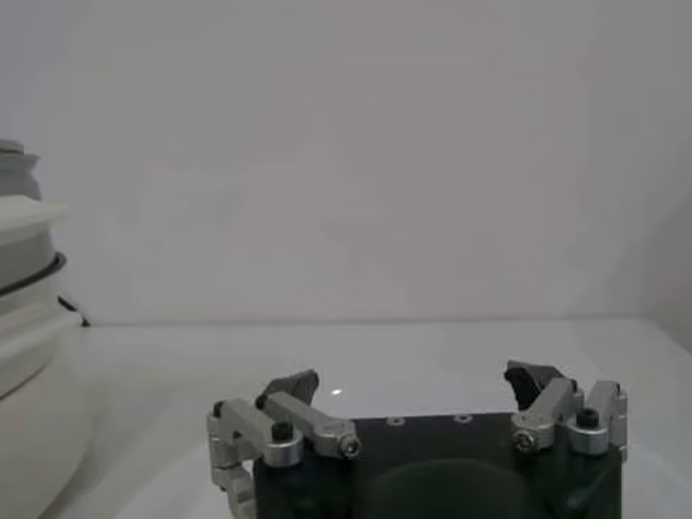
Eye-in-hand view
Let me know the depth of the spot at pixel (674, 288).
That's 51.7 centimetres.
Is the spot at pixel (641, 45) farther from the camera than the spot at pixel (130, 65), or is it the other way around?
The spot at pixel (130, 65) is more distant.
Camera distance of the spot at pixel (520, 346)?
48.6 centimetres from the camera.
Estimate the distance between the camera and the spot at pixel (150, 389).
The camera is 46.7 centimetres from the spot at pixel (150, 389).
